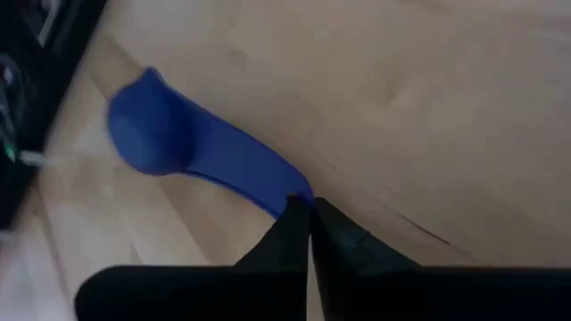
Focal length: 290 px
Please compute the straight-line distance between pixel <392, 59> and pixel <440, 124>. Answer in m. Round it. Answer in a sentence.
My estimate is 0.03m.

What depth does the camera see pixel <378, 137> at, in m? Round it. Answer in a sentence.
It's roughly 0.10m from the lens.

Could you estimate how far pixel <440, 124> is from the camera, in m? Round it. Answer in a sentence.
The depth is 0.09m.

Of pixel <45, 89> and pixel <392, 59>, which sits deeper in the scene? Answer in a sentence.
Pixel <45, 89> is the farther one.

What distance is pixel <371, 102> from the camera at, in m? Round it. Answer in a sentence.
Its depth is about 0.11m.

